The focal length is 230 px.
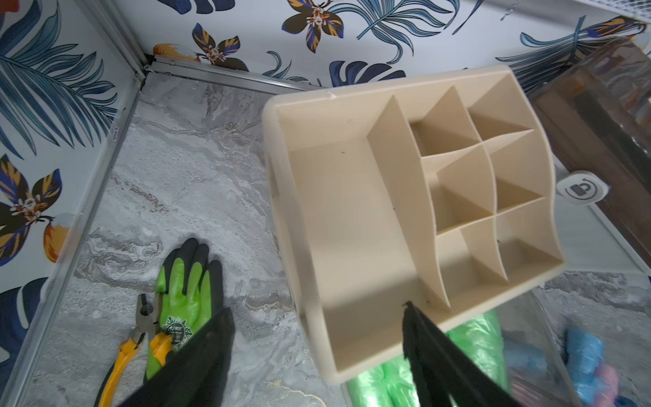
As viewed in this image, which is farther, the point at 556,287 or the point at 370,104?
the point at 556,287

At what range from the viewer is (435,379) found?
7.8 centimetres

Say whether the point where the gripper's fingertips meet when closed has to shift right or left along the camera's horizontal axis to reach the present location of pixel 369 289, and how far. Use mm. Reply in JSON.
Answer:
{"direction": "right", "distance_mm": 36}

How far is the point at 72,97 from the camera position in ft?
1.160

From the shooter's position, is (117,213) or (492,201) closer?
(492,201)

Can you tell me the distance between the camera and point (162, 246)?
14.06 inches

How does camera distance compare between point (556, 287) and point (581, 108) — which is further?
point (556, 287)

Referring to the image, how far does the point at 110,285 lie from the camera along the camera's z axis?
332 millimetres

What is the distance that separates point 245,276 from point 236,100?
0.314 m

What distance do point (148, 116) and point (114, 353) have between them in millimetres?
353

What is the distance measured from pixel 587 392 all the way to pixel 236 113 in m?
0.756

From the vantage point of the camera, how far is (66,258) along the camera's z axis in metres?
0.341

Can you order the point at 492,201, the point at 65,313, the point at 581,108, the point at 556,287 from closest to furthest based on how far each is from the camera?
the point at 492,201 < the point at 65,313 < the point at 581,108 < the point at 556,287

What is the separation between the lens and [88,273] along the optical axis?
331mm

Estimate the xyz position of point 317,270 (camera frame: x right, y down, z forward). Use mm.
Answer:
(-2, 53, 165)

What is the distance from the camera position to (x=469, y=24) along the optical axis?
38.5cm

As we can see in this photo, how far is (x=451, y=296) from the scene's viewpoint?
0.567 ft

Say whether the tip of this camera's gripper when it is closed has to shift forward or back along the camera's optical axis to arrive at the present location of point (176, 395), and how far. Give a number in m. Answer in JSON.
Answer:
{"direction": "back", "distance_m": 0.034}

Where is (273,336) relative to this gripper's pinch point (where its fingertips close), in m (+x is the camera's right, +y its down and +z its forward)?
(-0.072, 0.155, 0.253)

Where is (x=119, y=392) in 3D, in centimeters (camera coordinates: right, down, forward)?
(-26.4, 24.6, 29.9)

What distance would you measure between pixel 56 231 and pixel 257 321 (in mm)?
340

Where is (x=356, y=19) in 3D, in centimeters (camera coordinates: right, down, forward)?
(6.2, -27.8, 39.2)

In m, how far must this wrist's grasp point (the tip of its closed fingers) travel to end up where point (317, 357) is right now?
0.055

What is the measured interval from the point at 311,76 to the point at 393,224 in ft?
1.411

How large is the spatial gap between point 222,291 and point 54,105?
35.3 cm

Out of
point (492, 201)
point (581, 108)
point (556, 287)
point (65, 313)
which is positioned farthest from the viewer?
point (556, 287)

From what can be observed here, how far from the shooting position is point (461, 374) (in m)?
0.064
